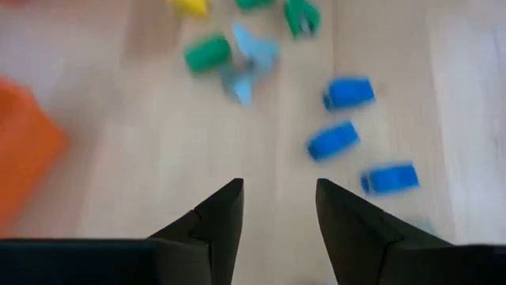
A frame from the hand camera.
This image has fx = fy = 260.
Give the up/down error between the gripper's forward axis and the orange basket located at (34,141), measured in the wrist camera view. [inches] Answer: up 0.1 inches
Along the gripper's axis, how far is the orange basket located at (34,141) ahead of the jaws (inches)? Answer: around 2.2 inches
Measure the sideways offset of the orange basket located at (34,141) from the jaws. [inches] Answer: left 6.0 inches
